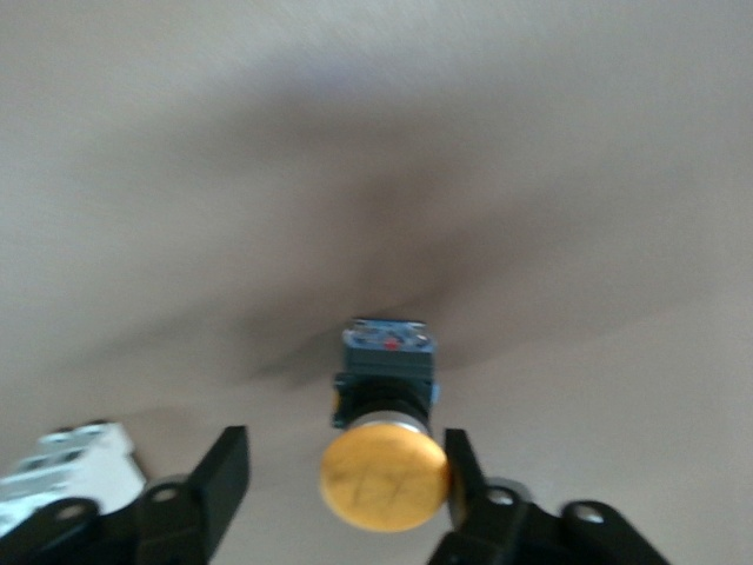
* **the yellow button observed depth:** 12.9 cm.
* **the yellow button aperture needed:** 3.7 cm.
